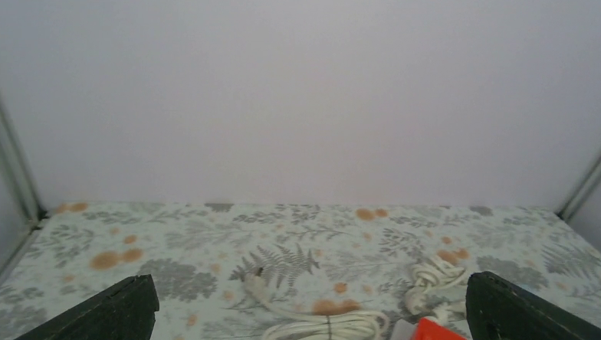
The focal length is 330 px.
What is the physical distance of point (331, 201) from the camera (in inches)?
28.63

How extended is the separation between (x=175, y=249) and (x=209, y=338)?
0.180m

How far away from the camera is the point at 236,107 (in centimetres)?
58.0

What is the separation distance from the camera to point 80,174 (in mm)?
611

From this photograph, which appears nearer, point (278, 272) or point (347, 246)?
point (278, 272)

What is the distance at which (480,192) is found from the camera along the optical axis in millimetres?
773

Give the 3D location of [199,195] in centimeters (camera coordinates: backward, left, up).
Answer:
(-67.3, 20.4, -5.2)

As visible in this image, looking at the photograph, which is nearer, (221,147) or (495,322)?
(495,322)

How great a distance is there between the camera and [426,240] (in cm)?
67.4

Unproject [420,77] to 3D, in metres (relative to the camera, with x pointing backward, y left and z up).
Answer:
(-0.592, -0.215, 0.165)

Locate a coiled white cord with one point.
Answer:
(329, 326)

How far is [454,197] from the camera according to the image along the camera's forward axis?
77.3 cm

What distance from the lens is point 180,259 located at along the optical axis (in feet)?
1.823

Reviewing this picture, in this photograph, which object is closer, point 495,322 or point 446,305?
point 495,322

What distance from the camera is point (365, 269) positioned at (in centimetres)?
58.6

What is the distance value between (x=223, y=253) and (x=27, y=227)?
0.370m

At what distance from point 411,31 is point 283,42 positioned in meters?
0.212

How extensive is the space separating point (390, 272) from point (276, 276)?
20.4 centimetres
